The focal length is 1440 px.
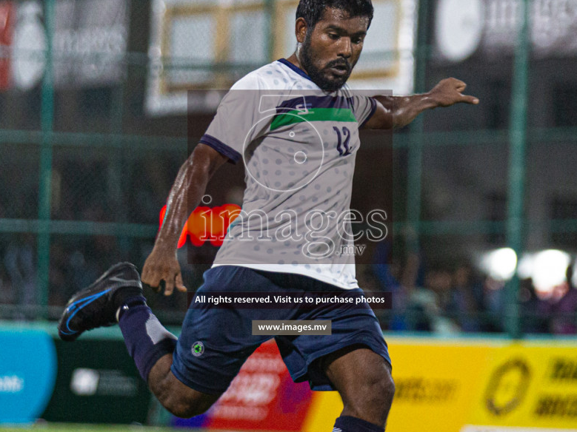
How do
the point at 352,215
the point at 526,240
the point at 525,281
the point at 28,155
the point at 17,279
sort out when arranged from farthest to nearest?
the point at 526,240 → the point at 28,155 → the point at 525,281 → the point at 17,279 → the point at 352,215

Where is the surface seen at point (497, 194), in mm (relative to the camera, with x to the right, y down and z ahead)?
(6322, -639, 43681)

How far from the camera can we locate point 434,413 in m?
14.6

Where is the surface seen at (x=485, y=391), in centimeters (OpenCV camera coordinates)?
(196, 175, 1439)

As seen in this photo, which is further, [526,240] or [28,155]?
[526,240]

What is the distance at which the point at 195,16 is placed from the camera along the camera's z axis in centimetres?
2096

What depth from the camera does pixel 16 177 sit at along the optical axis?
2803cm

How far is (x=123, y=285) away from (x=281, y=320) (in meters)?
1.08

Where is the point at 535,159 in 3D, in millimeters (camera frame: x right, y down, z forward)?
(7444, -1705, 43428)

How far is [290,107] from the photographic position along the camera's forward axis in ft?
17.8

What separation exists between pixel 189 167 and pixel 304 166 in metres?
0.44

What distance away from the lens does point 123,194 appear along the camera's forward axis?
71.0 feet

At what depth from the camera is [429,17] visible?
1987cm

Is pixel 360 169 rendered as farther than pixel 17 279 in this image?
Yes

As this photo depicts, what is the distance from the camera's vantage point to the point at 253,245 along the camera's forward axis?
5.43 meters

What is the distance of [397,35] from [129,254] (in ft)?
15.9

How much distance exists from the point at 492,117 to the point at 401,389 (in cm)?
3107

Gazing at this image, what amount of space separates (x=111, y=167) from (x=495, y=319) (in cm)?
693

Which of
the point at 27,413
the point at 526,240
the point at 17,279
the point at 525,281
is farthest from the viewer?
the point at 526,240

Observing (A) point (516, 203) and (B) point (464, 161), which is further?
(B) point (464, 161)

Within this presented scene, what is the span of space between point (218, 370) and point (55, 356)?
1050 centimetres

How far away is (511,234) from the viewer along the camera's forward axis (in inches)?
628

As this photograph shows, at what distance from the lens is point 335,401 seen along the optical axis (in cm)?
1487
